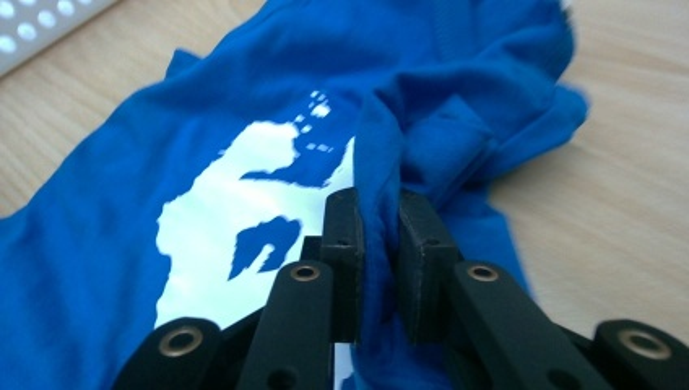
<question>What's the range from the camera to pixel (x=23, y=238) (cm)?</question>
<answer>14.6 cm.</answer>
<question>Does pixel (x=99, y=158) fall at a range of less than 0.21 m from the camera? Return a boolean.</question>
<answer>True</answer>
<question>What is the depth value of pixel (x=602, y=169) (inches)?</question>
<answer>5.3 in.</answer>
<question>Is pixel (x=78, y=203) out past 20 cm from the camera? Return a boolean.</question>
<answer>False</answer>
